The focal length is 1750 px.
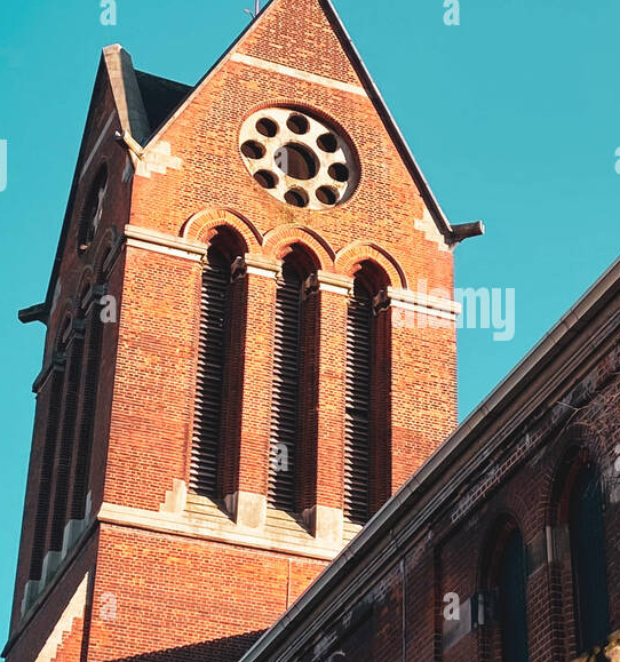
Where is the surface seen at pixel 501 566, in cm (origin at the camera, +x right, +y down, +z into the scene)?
(208, 257, 1891)

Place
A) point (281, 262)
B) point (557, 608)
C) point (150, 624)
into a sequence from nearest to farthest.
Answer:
1. point (557, 608)
2. point (150, 624)
3. point (281, 262)

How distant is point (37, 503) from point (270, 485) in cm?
599

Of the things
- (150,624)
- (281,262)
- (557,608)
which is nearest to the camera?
(557,608)

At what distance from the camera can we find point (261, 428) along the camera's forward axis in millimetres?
33063

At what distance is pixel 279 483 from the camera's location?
33235 millimetres

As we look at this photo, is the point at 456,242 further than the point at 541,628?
Yes

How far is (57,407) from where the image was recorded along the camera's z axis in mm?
37156

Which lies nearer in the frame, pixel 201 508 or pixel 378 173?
pixel 201 508

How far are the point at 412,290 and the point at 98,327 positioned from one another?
6.49m

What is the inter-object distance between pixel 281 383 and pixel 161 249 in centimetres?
352

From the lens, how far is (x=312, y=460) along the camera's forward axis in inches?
1310

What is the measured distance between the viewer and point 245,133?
37.4m

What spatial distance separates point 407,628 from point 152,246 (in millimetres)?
15620

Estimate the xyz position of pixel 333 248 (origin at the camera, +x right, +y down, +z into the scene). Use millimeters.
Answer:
(492, -1707, 36370)

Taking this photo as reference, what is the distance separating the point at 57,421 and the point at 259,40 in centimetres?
961

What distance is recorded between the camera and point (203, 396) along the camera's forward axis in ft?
110

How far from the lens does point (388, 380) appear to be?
34.7 m

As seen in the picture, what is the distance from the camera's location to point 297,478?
33.5 meters

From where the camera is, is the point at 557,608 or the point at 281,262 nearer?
the point at 557,608

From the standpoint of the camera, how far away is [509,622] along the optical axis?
18598 millimetres

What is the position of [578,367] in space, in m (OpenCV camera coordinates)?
(2.64, 0.36, 17.09)

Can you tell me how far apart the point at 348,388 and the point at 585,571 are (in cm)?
1787
